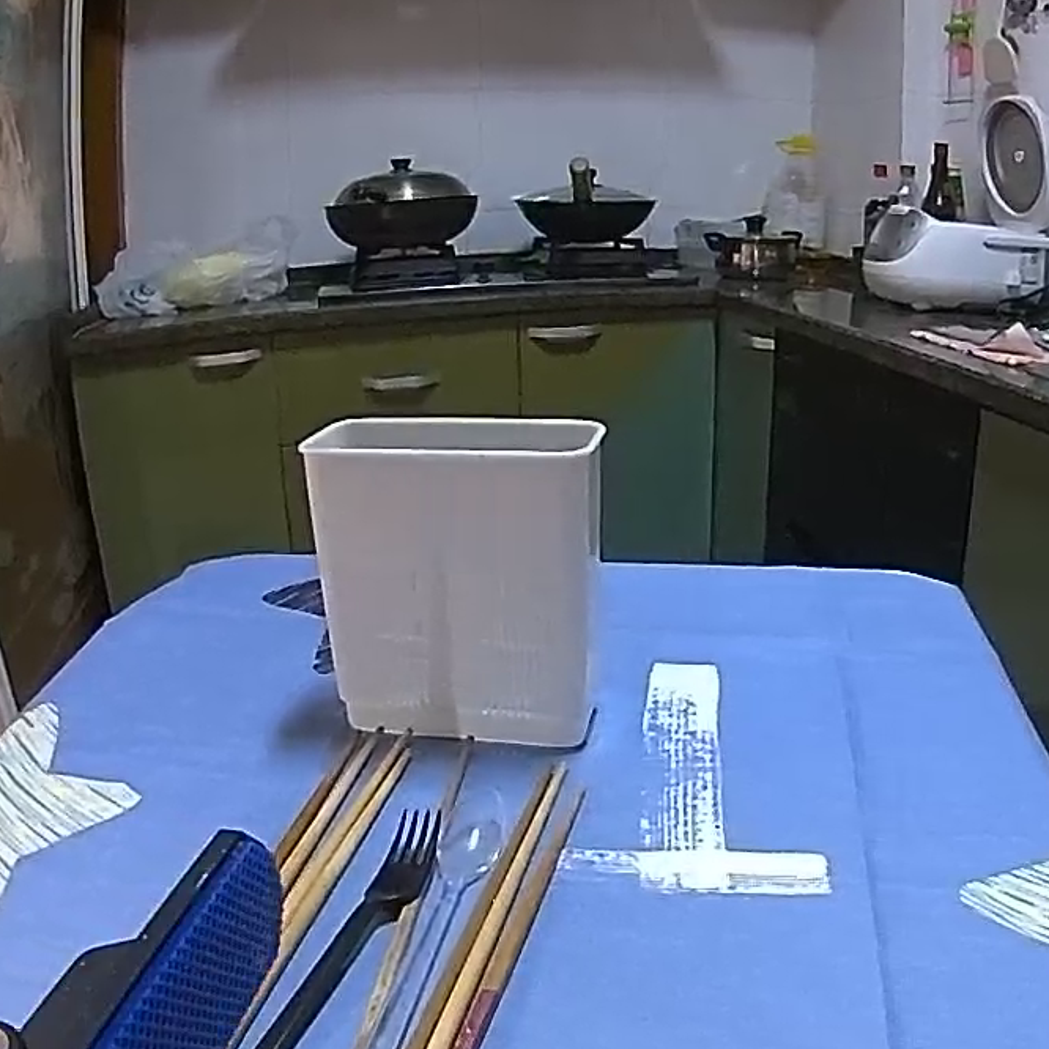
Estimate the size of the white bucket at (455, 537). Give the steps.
Physical size: about 16.6 cm
Edge pixels: (438, 735), (454, 417)
Size in the image = sqrt((454 - 438)^2 + (735 - 417)^2) = 318 px
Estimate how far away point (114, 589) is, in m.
1.732
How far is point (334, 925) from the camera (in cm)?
36.5
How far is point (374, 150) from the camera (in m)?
2.041
